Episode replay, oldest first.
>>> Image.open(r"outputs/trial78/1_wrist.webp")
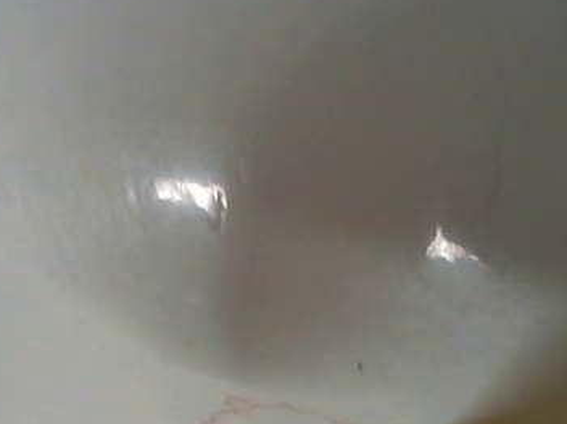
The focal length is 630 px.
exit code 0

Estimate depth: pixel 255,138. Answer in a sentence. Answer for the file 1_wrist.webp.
It's 74 millimetres away.

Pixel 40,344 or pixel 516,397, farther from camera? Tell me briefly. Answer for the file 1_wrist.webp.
Pixel 40,344.

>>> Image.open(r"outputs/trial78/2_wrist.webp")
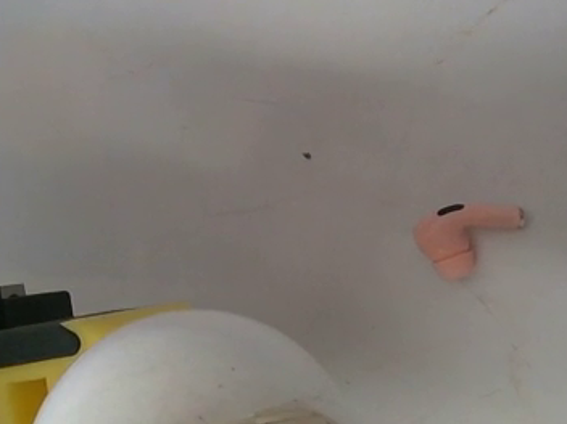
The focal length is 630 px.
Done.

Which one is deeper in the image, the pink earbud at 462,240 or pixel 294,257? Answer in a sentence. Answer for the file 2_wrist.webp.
I think pixel 294,257.

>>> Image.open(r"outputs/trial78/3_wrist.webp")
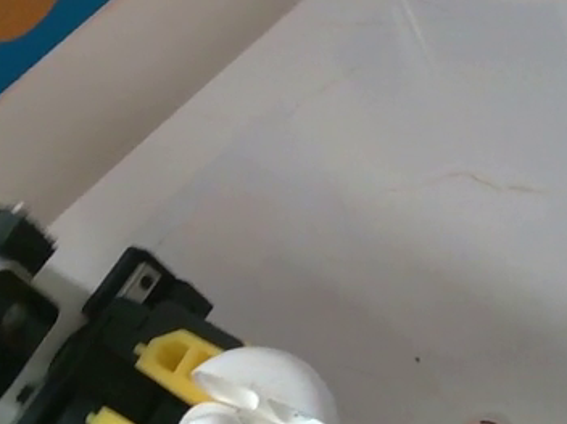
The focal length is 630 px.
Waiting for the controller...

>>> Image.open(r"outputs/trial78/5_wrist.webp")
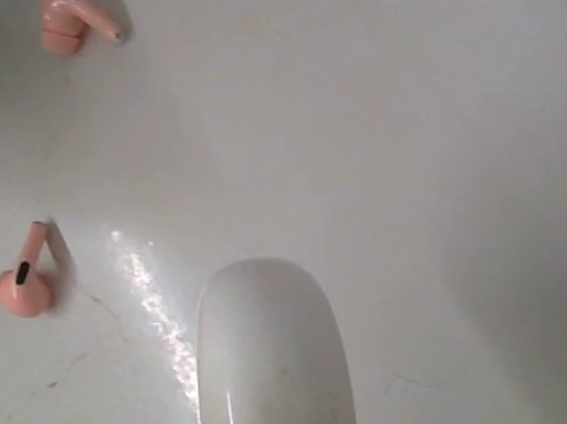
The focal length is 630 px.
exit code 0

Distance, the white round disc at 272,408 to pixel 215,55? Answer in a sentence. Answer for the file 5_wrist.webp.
My estimate is 147 millimetres.

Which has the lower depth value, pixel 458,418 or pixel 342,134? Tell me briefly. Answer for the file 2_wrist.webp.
Pixel 458,418, I think.

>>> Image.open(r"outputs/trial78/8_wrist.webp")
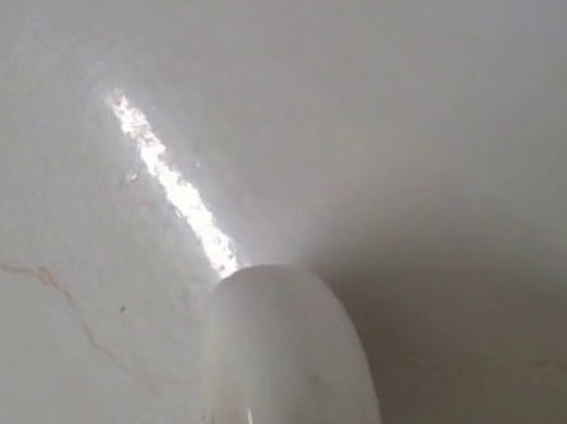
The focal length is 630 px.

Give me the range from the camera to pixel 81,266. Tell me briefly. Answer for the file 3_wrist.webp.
Around 636 millimetres.

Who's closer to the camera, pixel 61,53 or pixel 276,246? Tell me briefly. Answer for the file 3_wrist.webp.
Pixel 276,246, I think.

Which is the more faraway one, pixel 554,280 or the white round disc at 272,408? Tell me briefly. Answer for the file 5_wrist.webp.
Probably pixel 554,280.

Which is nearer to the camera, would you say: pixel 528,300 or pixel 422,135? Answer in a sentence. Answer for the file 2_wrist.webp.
I'd say pixel 528,300.

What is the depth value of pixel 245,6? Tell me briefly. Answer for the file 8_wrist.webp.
Looks like 116 millimetres.

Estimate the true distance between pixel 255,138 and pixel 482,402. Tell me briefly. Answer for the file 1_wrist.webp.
Looks like 45 millimetres.

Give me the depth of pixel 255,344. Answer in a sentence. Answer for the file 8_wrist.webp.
I'd say 81 millimetres.

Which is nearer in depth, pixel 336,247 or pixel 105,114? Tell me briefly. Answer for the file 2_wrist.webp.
Pixel 336,247, I think.

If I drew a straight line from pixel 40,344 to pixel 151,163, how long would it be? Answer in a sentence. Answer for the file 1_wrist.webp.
They're about 52 millimetres apart.

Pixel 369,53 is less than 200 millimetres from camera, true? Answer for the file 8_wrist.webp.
Yes

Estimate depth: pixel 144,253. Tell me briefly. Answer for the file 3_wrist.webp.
256 millimetres.

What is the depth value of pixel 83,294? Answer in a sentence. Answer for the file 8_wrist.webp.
It's roughly 144 millimetres from the lens.

